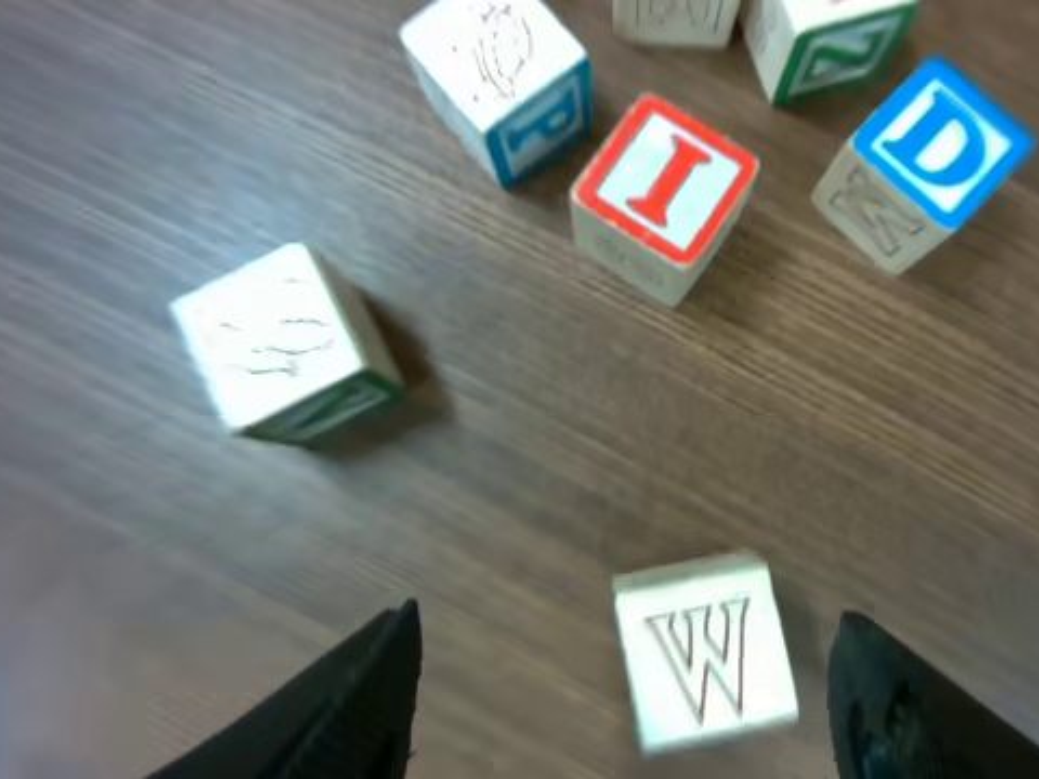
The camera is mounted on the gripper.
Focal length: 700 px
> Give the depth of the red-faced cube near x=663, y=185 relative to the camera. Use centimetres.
~14.9 centimetres
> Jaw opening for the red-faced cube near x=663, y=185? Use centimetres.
~3.3 centimetres
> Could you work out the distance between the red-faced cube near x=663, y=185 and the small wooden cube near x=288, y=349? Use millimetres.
~84 millimetres
